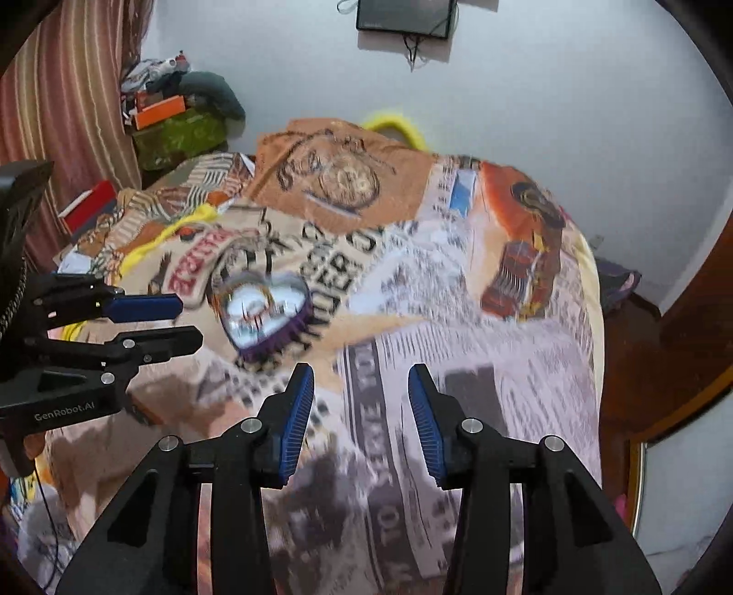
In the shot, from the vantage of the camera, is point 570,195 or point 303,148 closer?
point 303,148

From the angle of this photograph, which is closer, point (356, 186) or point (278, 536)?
point (278, 536)

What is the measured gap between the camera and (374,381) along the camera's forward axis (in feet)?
0.71

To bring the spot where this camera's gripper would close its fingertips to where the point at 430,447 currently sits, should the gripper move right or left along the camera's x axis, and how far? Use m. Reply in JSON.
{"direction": "right", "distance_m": 0.023}

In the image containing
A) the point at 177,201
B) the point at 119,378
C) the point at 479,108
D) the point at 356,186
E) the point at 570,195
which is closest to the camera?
the point at 119,378

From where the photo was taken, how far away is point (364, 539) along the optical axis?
5.19 inches

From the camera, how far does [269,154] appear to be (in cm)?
53.3

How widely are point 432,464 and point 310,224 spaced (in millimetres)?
476

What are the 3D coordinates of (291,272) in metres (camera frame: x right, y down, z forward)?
(-0.081, -0.038, 0.340)

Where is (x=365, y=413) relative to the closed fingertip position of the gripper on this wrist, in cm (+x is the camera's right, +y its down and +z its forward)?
(0.5, 4.7, 7.3)

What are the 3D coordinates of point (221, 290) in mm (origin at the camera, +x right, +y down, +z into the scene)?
(-147, -14, 281)

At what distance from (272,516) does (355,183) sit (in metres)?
0.56

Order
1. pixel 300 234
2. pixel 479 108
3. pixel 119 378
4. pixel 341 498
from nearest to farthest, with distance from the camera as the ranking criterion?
pixel 119 378
pixel 341 498
pixel 300 234
pixel 479 108

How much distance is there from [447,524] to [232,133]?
1963 millimetres

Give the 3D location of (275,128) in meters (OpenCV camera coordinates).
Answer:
(-0.467, -0.992, 1.337)

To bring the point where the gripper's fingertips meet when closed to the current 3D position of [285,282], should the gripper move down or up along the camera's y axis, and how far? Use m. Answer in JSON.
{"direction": "up", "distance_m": 0.058}

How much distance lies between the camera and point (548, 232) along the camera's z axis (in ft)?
1.51

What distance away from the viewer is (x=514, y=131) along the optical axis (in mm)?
953

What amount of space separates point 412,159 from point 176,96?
50.09 inches

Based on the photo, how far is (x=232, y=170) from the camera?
0.86m

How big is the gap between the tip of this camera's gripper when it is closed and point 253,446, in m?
0.07

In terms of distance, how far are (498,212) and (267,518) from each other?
623 millimetres

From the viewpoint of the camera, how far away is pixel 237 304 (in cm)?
28.2

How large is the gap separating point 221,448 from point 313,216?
483 mm

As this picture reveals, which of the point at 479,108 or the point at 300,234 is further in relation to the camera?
the point at 479,108

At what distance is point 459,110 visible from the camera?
0.99 metres

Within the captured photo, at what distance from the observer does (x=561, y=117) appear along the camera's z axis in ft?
2.60
